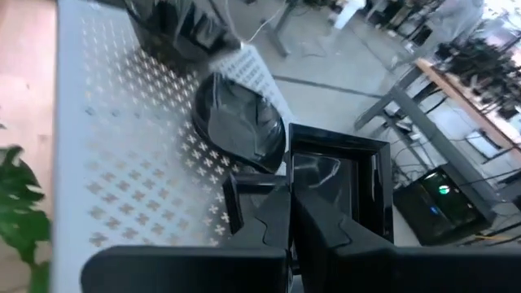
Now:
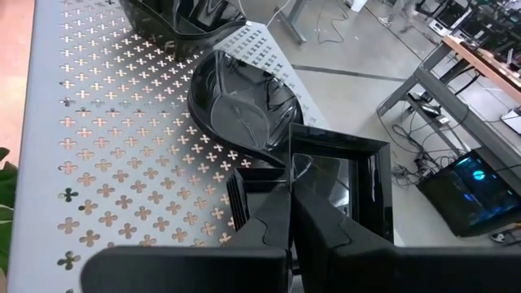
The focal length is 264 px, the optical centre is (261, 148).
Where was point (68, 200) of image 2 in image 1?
[95, 192]
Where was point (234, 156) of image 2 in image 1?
[227, 163]
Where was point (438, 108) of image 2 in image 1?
[410, 125]
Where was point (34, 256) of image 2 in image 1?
[72, 235]
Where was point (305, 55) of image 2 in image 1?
[289, 67]
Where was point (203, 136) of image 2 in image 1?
[201, 144]
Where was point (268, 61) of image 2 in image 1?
[257, 79]
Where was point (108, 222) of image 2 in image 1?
[126, 212]
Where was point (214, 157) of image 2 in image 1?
[210, 163]
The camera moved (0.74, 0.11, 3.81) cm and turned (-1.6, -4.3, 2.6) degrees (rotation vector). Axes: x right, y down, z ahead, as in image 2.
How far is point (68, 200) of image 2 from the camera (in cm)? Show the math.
In image 1: (95, 192)
Lens distortion: small
Corrected for the turn = (95, 192) rotated by (1.6, 4.3, -2.6) degrees = (124, 189)
Shift in x = 124 − 68 = 56 px
Pixels from centre = 124 − 261 = -137 px
Depth = (focal length × move right − pixels from centre × move ahead) / shift = (264 × 0.74 − (-137) × 3.81) / 56 = (195.36 − (-521.97)) / 56 = 717.33 / 56 = 12.8 cm
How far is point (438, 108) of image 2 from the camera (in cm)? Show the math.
In image 1: (410, 125)
Lens distortion: small
Corrected for the turn = (410, 125) rotated by (1.6, 4.3, -2.6) degrees = (436, 109)
Shift in x = 436 − 438 = -2 px, too small to triangulate
Depth by eye ≈ 239.1 cm
